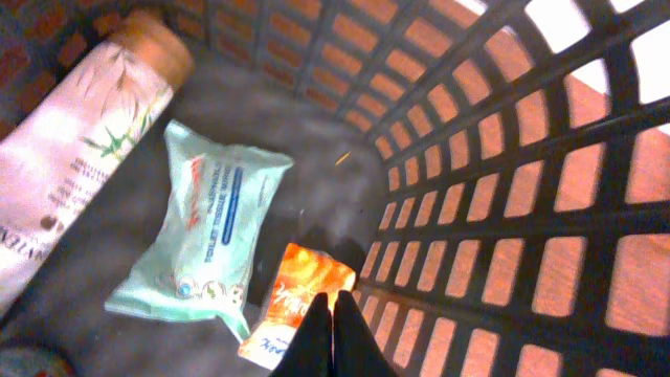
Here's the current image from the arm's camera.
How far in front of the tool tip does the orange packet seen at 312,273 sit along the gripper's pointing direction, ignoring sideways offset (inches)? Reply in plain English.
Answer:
The forward offset of the orange packet seen at 312,273 from the gripper's fingertips along the approach axis is 4.1 in.
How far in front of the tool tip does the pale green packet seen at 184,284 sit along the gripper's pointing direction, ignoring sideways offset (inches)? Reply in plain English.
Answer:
The forward offset of the pale green packet seen at 184,284 from the gripper's fingertips along the approach axis is 3.0 in.
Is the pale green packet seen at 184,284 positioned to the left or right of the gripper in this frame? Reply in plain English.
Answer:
Horizontally, the pale green packet seen at 184,284 is offset from the gripper to the left.
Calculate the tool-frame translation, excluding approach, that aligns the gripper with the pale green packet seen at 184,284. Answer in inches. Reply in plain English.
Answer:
To center the pale green packet seen at 184,284 on the tool axis, the gripper moves 3.3 in to the left and 2.4 in down.
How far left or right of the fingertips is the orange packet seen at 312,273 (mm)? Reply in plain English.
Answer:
The lateral move that lines the hand up with the orange packet seen at 312,273 is 15 mm to the left.
